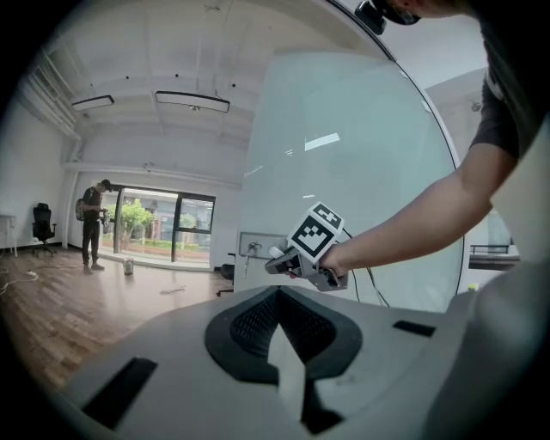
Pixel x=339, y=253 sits 21.4 cm from the camera.
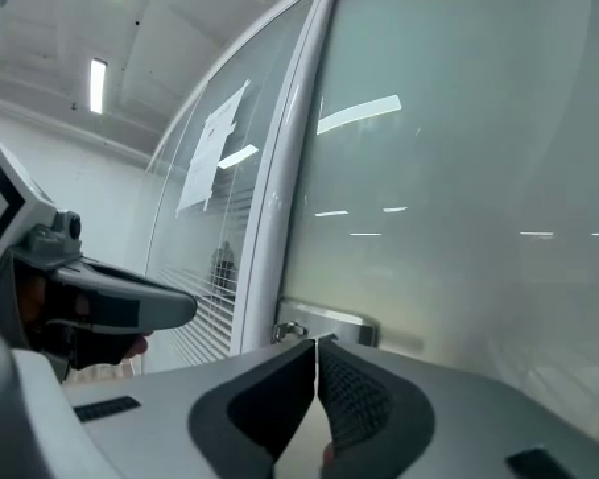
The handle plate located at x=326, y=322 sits 25.8 cm from the camera.
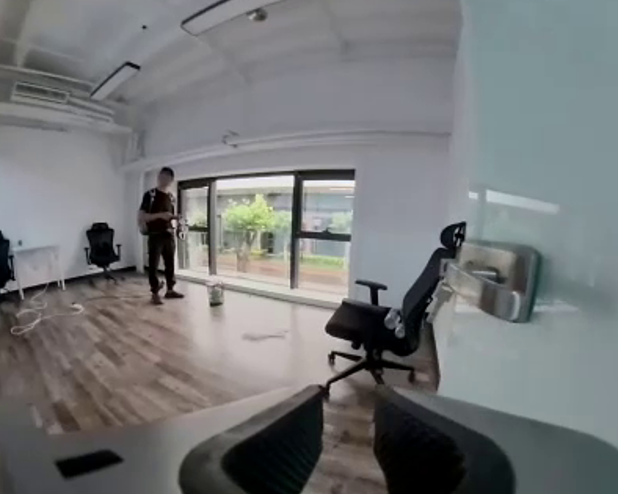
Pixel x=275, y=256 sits 396.6 cm from the camera.
